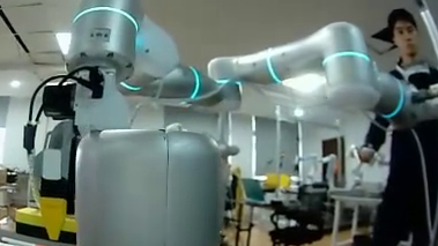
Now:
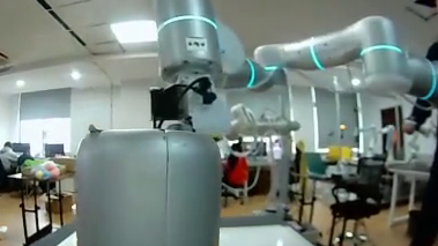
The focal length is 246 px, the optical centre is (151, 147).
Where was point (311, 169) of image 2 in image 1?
[248, 195]
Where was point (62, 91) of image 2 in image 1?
[1, 99]
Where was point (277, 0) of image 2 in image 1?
[229, 25]
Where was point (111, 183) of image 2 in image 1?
moved
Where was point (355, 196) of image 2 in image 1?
[295, 223]
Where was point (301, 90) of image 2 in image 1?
[241, 118]
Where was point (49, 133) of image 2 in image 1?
out of view
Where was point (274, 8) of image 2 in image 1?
[224, 33]
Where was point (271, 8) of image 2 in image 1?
[220, 33]
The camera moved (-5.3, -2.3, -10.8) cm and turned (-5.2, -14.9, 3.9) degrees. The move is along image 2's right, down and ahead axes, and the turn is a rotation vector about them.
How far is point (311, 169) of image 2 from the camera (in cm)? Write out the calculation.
In image 1: (248, 195)
Lens distortion: too large to triangulate
Depth by eye ≈ 212.0 cm
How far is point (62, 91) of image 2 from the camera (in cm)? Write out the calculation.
In image 1: (1, 99)
Lens distortion: too large to triangulate
Depth by eye ≈ 509.3 cm
